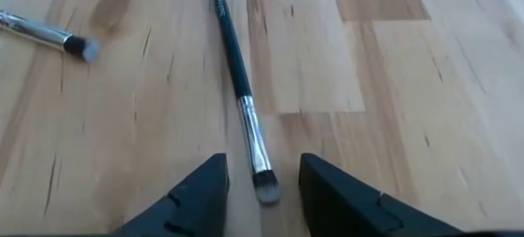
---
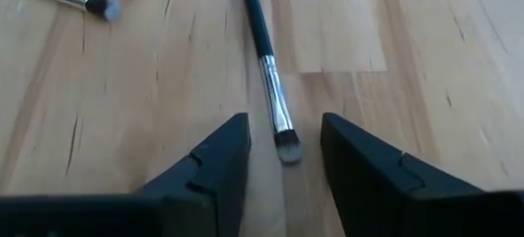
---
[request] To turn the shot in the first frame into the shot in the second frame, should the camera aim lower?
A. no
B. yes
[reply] B
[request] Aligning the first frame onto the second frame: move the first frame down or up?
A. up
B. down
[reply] A
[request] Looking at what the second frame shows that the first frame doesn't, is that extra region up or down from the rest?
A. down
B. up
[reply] A
